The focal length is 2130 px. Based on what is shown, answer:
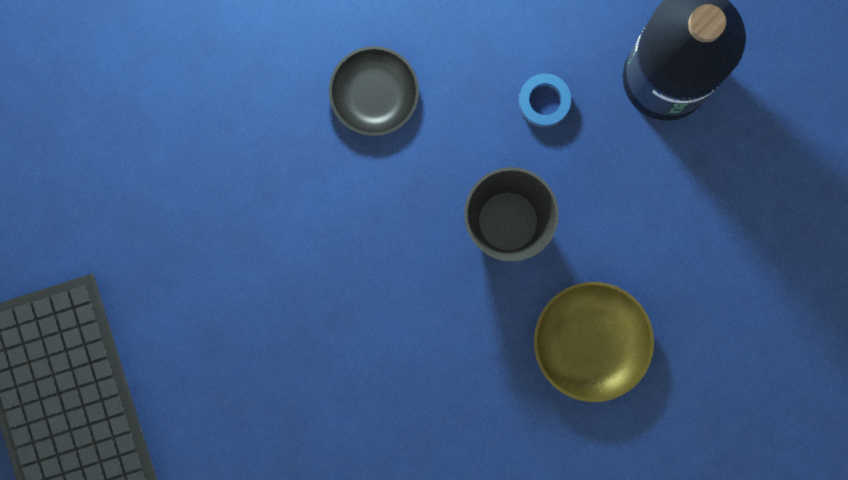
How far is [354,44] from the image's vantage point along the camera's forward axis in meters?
2.121

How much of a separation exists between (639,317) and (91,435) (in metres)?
0.549

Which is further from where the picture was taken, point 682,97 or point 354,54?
point 354,54

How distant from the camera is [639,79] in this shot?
2.000 meters

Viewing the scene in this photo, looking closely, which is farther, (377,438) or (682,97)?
(377,438)

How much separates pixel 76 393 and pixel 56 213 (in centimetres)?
18.1

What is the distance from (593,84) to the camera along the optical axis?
2.118m

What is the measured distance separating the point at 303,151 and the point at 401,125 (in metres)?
0.102

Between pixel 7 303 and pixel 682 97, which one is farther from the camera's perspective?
pixel 7 303

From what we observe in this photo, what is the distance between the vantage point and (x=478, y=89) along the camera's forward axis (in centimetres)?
211.8

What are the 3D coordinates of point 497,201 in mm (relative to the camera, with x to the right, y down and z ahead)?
(73, -38, 2105)

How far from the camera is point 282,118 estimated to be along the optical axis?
211.5 cm

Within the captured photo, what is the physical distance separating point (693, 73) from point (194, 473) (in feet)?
2.086

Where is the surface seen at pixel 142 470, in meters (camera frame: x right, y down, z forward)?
(-0.275, 0.225, 2.074)

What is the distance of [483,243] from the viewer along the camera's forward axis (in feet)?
6.740

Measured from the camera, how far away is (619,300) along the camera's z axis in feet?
6.852

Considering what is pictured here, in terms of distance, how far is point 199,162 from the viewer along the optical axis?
2112 mm
